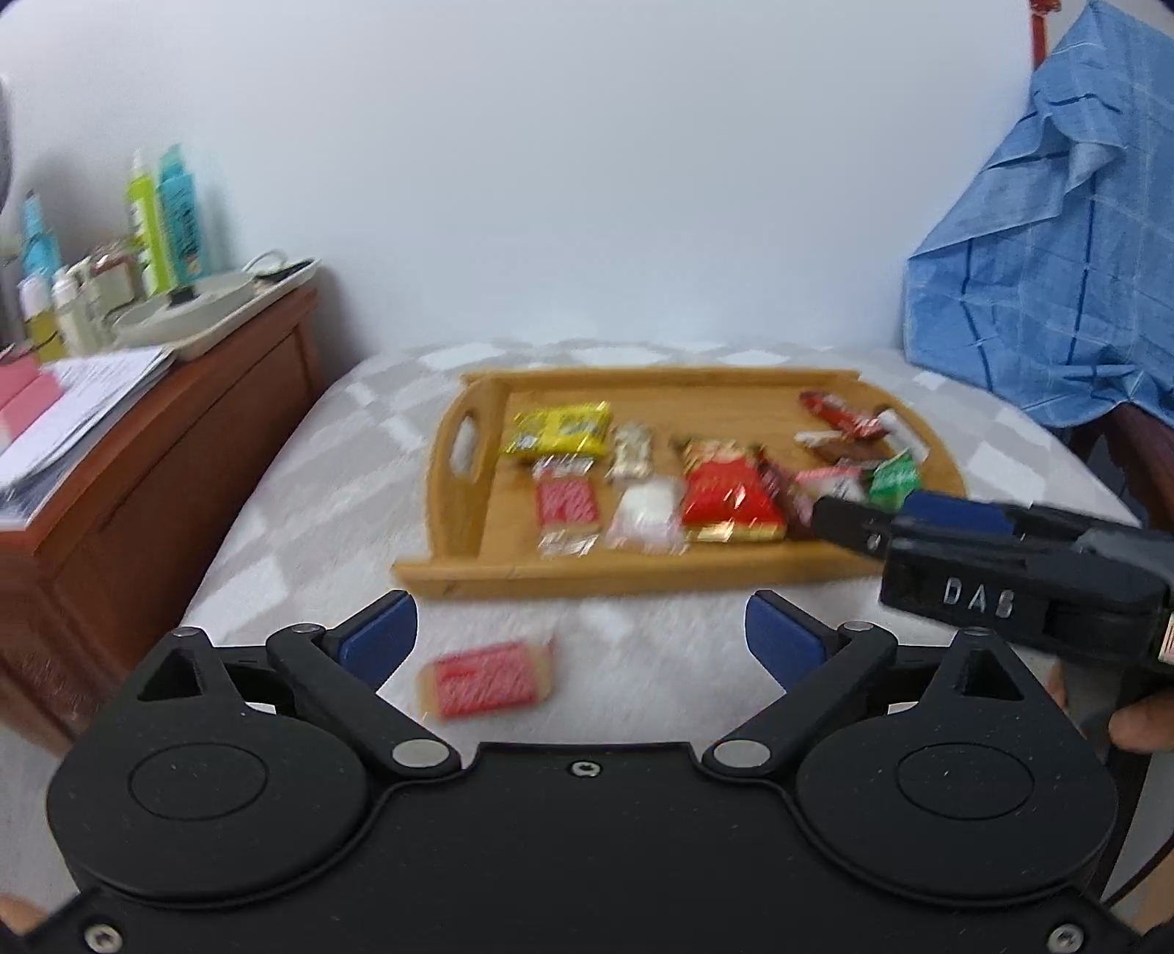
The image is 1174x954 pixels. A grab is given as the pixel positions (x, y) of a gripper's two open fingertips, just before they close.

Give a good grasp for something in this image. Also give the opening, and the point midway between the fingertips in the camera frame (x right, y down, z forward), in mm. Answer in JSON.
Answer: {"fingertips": [[476, 637], [503, 732]], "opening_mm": 58, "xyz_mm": [-46, 106, 248]}

